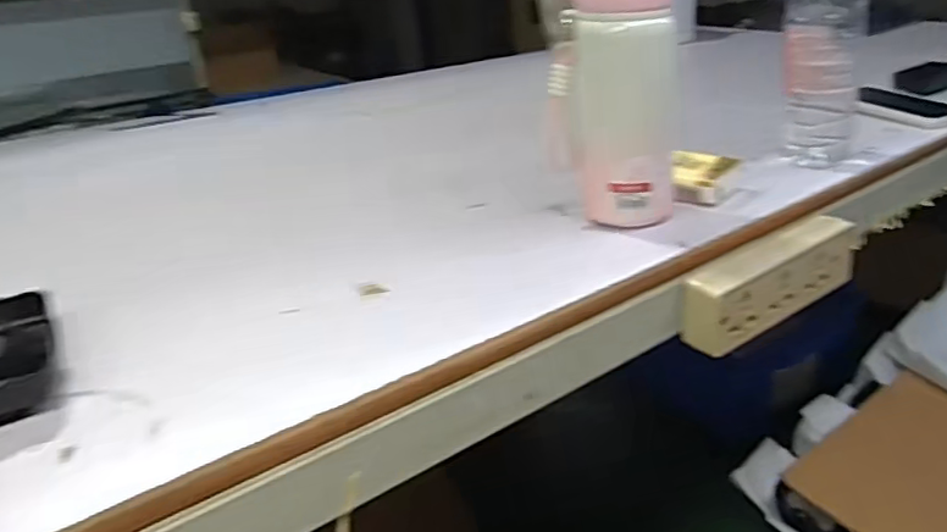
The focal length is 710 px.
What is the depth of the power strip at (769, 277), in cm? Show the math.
Edge pixels: (678, 334), (859, 227)
True span ≈ 15.4 cm
Apparent span = √((859 − 678)² + (334 − 227)²) = 210 px
Distance = focal length × true span ÷ apparent span = 710 × 15.4 ÷ 210 = 52.1 cm
